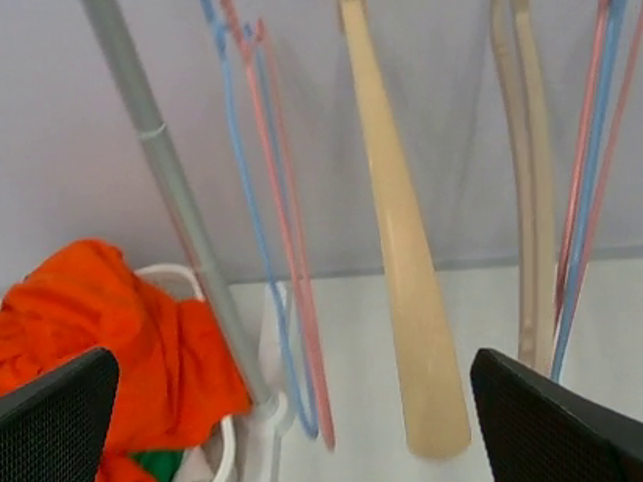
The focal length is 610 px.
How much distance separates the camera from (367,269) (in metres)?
0.809

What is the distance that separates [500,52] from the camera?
23.14 inches

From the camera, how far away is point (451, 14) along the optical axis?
571mm

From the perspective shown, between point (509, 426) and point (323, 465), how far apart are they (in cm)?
52.2

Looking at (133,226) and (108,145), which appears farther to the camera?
(133,226)

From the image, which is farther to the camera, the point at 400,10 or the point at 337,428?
the point at 337,428

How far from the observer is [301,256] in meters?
0.794

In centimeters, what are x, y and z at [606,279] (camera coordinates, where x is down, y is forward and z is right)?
(4.5, 69.7, 32.2)

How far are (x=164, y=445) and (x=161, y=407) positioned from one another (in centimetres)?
3.7

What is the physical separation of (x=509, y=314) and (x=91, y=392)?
2.048ft

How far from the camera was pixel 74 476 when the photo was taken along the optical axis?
0.387 ft

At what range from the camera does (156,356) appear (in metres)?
0.618

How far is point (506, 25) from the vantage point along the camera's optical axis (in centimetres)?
57.6

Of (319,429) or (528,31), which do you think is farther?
(319,429)

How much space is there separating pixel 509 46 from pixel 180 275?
44.6 cm

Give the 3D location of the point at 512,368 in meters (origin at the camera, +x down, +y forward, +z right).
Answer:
(0.027, 0.129, 0.040)

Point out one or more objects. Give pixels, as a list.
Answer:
- hangers (403, 301)

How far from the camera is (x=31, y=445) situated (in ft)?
0.328
